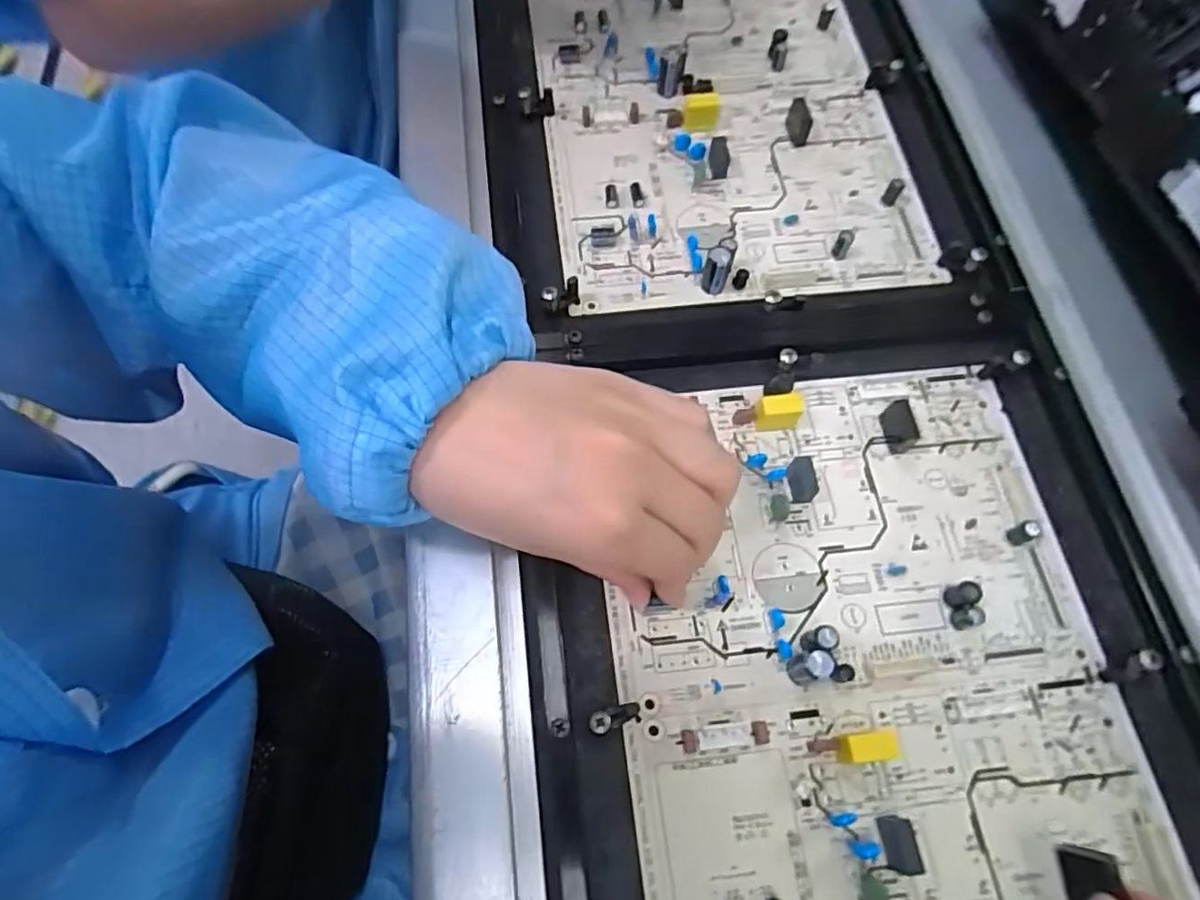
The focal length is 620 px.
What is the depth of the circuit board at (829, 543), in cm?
26.9
